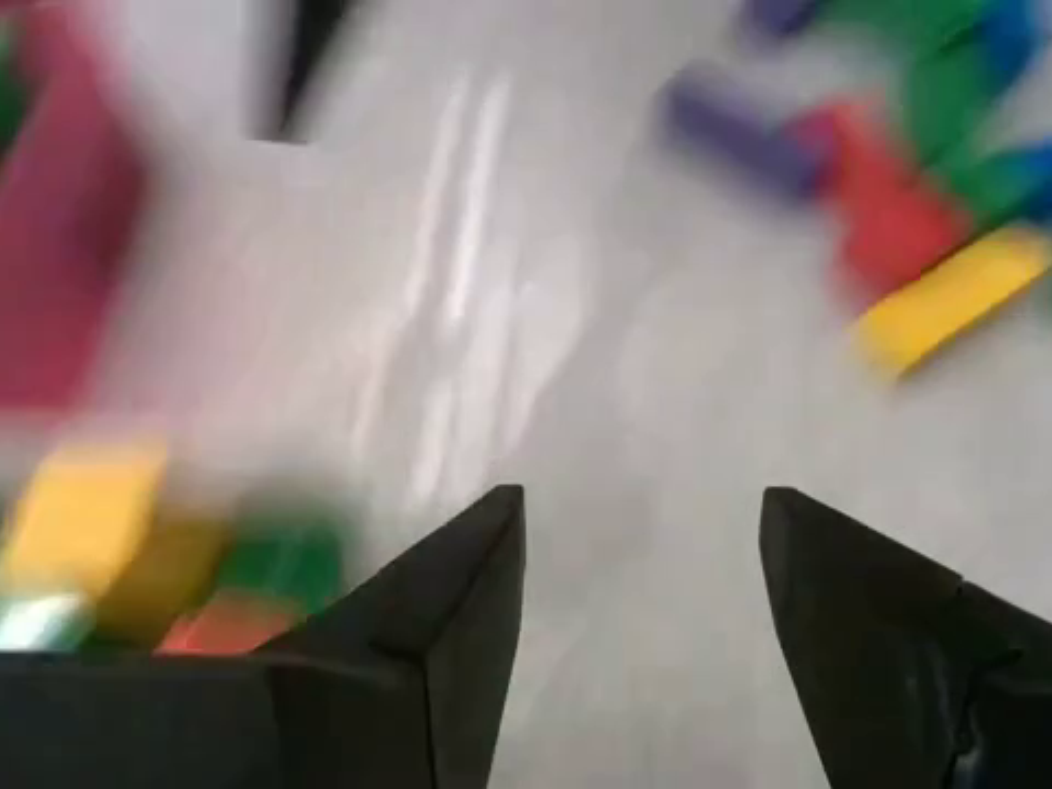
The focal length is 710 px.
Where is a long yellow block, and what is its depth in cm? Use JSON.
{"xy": [910, 325], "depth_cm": 25.8}
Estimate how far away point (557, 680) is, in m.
0.22
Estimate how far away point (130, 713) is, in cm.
3.6
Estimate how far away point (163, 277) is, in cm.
29.1
